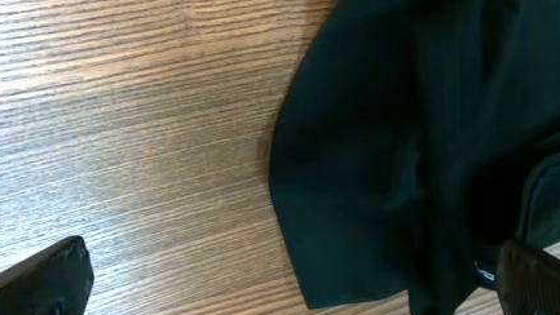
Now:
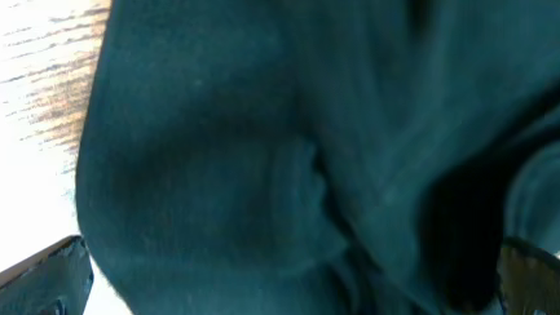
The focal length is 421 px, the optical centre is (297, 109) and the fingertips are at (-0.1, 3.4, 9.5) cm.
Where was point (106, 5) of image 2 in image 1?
[311, 36]
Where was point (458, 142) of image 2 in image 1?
[499, 142]
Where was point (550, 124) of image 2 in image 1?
[559, 140]
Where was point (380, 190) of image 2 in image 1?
[451, 162]
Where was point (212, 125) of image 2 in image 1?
[362, 112]
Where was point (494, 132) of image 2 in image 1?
[527, 140]
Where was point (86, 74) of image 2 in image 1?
[290, 72]
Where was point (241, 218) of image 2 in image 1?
[369, 167]
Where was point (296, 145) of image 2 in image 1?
[411, 128]
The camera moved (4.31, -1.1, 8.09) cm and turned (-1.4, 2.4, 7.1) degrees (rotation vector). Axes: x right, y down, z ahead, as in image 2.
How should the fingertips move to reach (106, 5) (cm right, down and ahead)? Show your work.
Match in image 1: (311, 36)
Lens distortion: small
Without the rotation = (311, 36) rotated by (1.4, -2.4, -7.1) degrees = (284, 25)
Shift in x = 284 − 106 = 178 px
Pixels from centre = 284 − 297 = -13 px
Depth = (focal length × move right − pixels from centre × move ahead) ÷ shift = (421 × 4.31 − (-13) × 8.09) ÷ 178 = (1814.51 − (-105.17)) ÷ 178 = 1919.68 ÷ 178 = 10.8 cm
Right of the camera = (x − centre x) × depth ÷ focal length = (106 − 297) × 10.8 ÷ 421 = -4.9 cm
Down from the camera = (y − centre y) × depth ÷ focal length = (5 − 109) × 10.8 ÷ 421 = -2.7 cm
Offset = (right, down, depth) − fingertips = (-4.9, -2.7, 10.8) − (-0.1, 3.4, 9.5) = (-4.8, -6.1, 1.3) cm
If I closed now, would that point be between the fingertips? no
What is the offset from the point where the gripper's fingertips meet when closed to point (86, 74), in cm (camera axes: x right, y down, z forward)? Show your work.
Match in image 1: (290, 72)
Lens distortion: small
Without the rotation = (290, 72) rotated by (1.4, -2.4, -7.1) degrees = (267, 64)
Shift in x = 267 − 86 = 181 px
Pixels from centre = 267 − 297 = -30 px
Depth = (focal length × move right − pixels from centre × move ahead) ÷ shift = (421 × 4.31 − (-30) × 8.09) ÷ 181 = (1814.51 − (-242.7)) ÷ 181 = 2057.21 ÷ 181 = 11.4 cm
Right of the camera = (x − centre x) × depth ÷ focal length = (86 − 297) × 11.4 ÷ 421 = -5.7 cm
Down from the camera = (y − centre y) × depth ÷ focal length = (74 − 109) × 11.4 ÷ 421 = -0.9 cm
Offset = (right, down, depth) − fingertips = (-5.7, -0.9, 11.4) − (-0.1, 3.4, 9.5) = (-5.6, -4.3, 1.9) cm
If I closed now, would that point be between the fingertips? no
